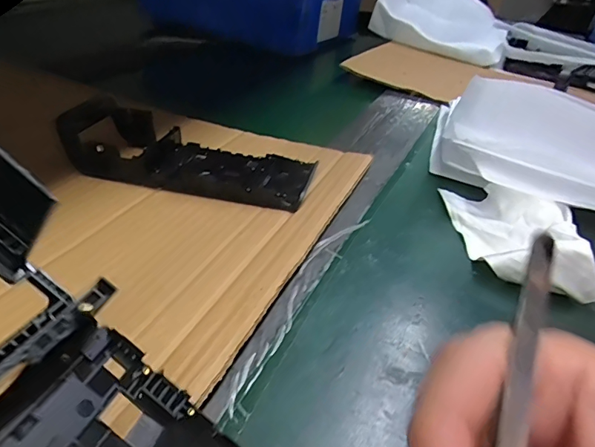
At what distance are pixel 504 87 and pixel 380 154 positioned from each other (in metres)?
0.14

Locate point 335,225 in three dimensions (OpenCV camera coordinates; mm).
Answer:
(31, 2, 367)

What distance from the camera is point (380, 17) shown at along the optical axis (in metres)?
0.90

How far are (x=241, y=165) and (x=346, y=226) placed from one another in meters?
0.12

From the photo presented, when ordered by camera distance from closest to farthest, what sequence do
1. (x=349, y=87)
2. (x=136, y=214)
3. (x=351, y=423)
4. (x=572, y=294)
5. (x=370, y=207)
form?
(x=351, y=423), (x=572, y=294), (x=136, y=214), (x=370, y=207), (x=349, y=87)

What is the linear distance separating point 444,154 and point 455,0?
62.8 cm

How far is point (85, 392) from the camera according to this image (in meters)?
0.13

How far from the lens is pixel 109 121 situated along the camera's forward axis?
439mm

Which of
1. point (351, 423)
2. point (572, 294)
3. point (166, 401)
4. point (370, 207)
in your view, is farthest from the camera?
point (370, 207)

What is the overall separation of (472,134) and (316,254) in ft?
0.83

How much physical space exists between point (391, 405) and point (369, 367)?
0.03 m

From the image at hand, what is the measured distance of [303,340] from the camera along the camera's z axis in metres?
0.27

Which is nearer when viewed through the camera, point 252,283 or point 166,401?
point 166,401

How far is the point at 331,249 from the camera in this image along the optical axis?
344 millimetres

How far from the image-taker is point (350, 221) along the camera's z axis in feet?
1.23

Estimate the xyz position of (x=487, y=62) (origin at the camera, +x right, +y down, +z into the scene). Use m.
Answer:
(0.371, -0.314, 0.877)

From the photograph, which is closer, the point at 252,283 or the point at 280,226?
the point at 252,283

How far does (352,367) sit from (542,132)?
0.30m

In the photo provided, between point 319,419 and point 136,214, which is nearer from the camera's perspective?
point 319,419

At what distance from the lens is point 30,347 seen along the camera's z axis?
11.0 cm

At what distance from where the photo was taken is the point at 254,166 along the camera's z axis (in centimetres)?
40.9

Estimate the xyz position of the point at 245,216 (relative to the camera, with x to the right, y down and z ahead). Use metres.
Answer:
(-0.041, -0.006, 0.355)

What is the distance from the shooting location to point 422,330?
0.28 m
